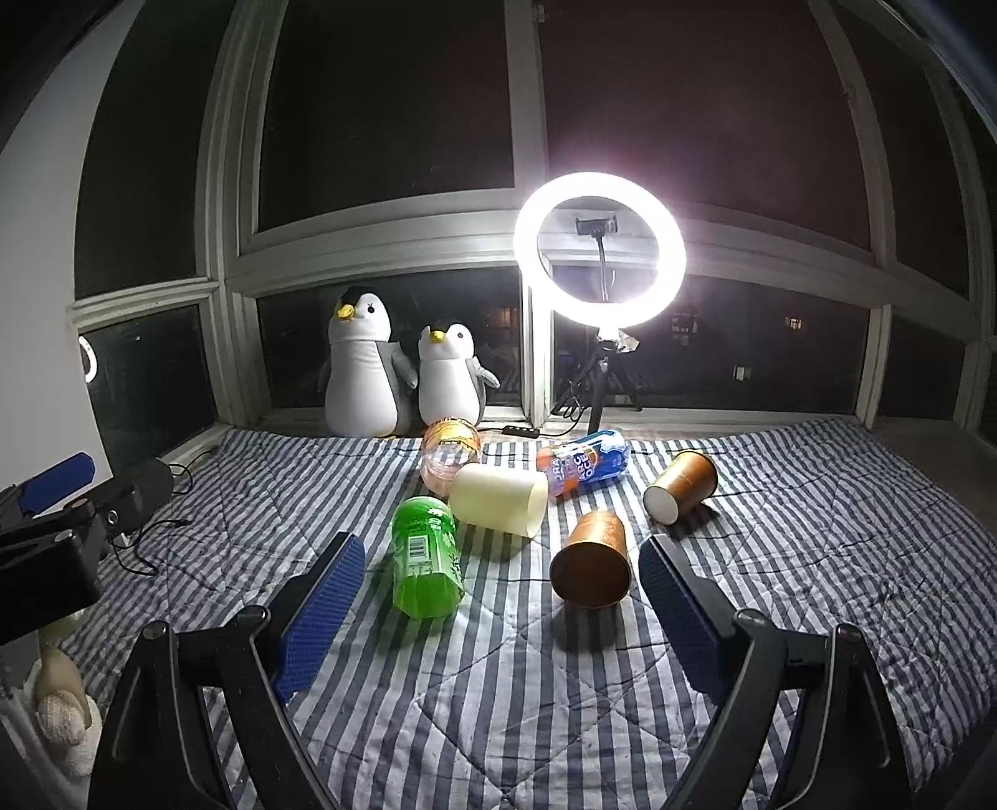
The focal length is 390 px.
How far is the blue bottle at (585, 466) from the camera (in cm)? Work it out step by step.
Physical span ≈ 6.2 cm
Edge pixels: (577, 440), (591, 483)
Span in the image = √((591 - 577)² + (483 - 440)²) = 45 px
Distance = focal length × physical span / span in the image = 390 × 6.2 / 45 = 53.7 cm
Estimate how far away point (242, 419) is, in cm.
82.3
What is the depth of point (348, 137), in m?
0.591
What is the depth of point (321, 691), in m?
0.232
